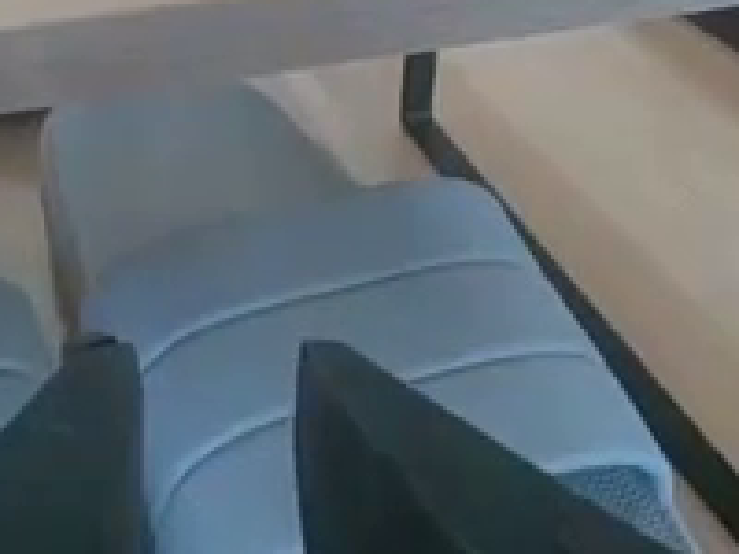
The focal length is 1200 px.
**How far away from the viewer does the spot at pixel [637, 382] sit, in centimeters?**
31.2

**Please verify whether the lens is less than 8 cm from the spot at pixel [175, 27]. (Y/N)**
N

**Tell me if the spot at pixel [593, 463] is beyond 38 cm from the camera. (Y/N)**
N

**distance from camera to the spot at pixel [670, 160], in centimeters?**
39.8

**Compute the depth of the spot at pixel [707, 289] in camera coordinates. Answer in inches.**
13.6

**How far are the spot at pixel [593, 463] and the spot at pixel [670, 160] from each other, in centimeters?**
19.2

